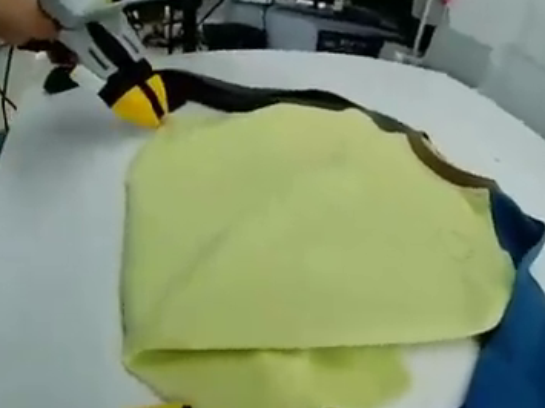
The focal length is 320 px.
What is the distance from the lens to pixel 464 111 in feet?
1.912

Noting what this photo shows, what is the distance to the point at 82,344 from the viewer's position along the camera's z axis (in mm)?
125

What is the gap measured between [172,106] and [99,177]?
0.143 meters

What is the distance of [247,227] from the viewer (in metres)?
0.188

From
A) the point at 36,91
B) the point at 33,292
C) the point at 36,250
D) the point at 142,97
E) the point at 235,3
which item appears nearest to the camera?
the point at 33,292

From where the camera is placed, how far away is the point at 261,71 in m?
0.494

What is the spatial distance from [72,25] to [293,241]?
0.248 meters

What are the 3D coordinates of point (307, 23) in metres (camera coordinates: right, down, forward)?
(0.259, -1.242, 1.964)

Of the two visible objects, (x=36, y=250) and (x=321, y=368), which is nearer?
(x=321, y=368)

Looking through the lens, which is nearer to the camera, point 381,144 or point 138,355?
point 138,355

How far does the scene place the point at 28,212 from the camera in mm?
190

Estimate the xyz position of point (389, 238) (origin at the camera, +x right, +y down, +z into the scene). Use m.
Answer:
(0.078, 0.021, 0.205)

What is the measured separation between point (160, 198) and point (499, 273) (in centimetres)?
24.7

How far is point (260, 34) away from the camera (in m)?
2.274

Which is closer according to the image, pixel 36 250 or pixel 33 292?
pixel 33 292

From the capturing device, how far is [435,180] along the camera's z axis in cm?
29.0

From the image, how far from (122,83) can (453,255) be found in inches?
11.77

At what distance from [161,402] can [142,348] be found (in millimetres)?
26

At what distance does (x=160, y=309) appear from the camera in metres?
0.142

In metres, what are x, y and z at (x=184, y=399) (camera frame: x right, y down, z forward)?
(-0.035, 0.079, 0.112)

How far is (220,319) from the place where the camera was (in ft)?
0.456

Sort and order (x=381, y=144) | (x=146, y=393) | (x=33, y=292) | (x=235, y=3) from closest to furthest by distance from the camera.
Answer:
(x=146, y=393) → (x=33, y=292) → (x=381, y=144) → (x=235, y=3)

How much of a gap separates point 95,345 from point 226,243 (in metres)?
0.088
